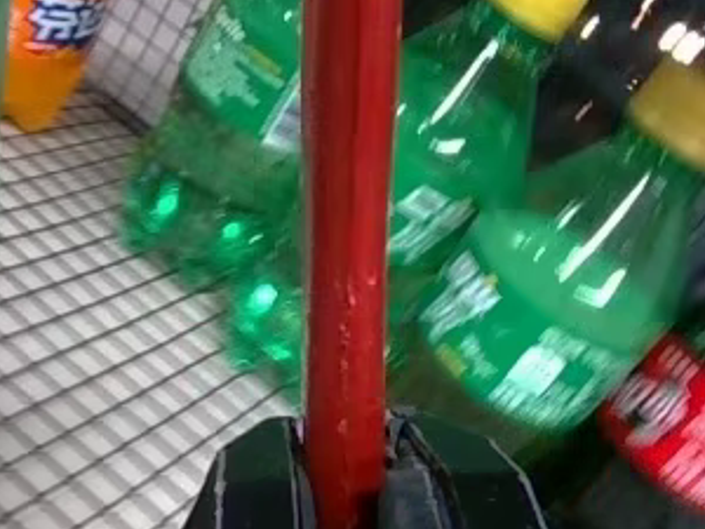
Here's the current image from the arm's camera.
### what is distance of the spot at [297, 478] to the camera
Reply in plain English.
The range from the camera to the spot at [297, 478] is 8.0 cm.

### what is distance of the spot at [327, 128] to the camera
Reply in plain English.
The range from the camera to the spot at [327, 128] is 7.8 cm.

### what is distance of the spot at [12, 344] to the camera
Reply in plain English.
The range from the camera to the spot at [12, 344] is 26.6 cm.

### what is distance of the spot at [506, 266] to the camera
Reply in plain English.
The range from the camera to the spot at [506, 266] is 25.2 cm.

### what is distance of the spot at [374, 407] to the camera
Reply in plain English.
The range from the camera to the spot at [374, 407] is 7.9 cm.

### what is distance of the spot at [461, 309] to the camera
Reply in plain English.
The range from the camera to the spot at [461, 309] is 25.7 cm.

